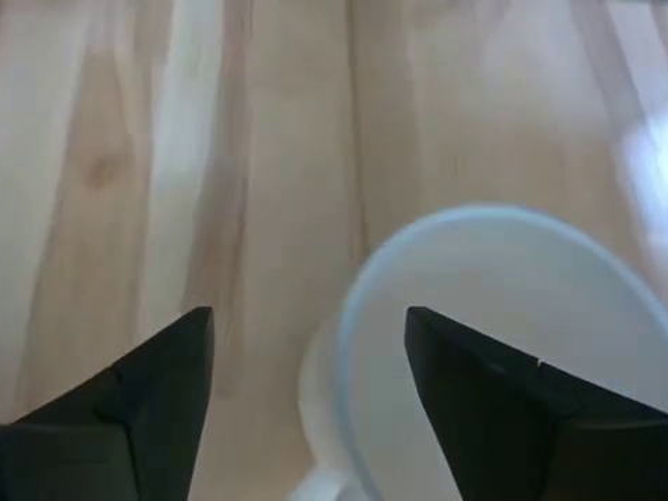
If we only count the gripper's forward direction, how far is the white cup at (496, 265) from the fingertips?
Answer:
Around 2.4 cm.
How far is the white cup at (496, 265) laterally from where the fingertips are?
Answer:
Right: 5.2 cm.
